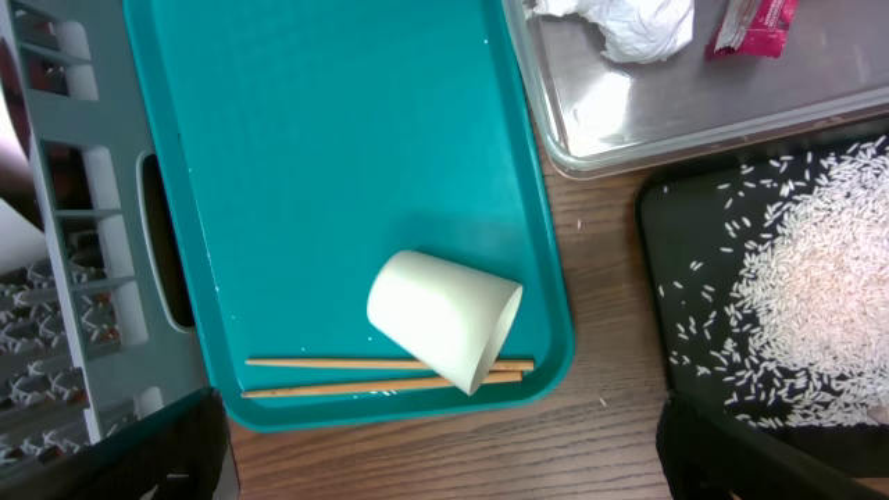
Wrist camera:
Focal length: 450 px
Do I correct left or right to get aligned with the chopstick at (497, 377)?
To center on the chopstick at (497, 377), the arm must translate right.
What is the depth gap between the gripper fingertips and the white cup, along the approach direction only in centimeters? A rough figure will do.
Counting only the direction the gripper points, the white cup is ahead of the jaw tips by 16 centimeters.
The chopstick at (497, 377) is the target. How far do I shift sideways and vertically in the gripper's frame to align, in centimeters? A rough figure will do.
The sideways and vertical offset from the gripper's axis to the chopstick at (497, 377) is 4 centimeters right and 15 centimeters down.
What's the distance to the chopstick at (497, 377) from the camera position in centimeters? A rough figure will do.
The image puts the chopstick at (497, 377) at a depth of 32 centimeters.
